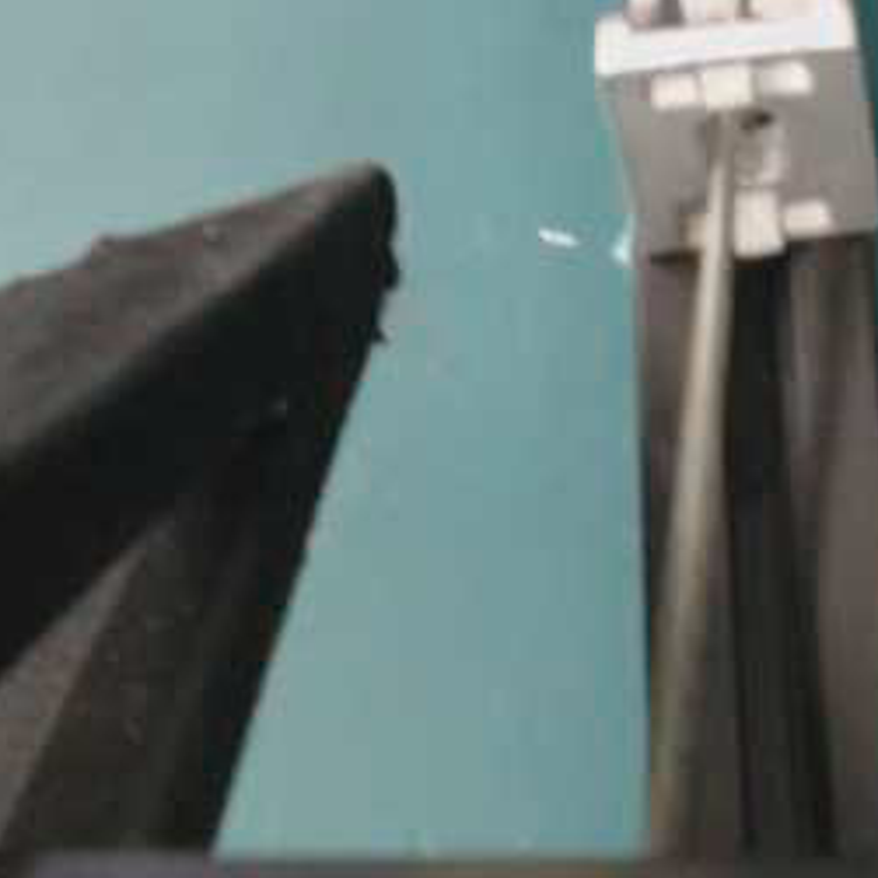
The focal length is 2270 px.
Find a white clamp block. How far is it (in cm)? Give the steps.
Location: (680, 64)
Edges: (614, 124), (866, 88)
Apparent size = √((866 - 614)² + (124 - 88)²) = 255 px
True size ≈ 1.9 cm
Distance from the camera = focal length · true size / apparent size = 2270 · 1.9 / 255 = 16.9 cm
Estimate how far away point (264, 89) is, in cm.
24.6
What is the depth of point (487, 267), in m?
0.23
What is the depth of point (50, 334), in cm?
9.7
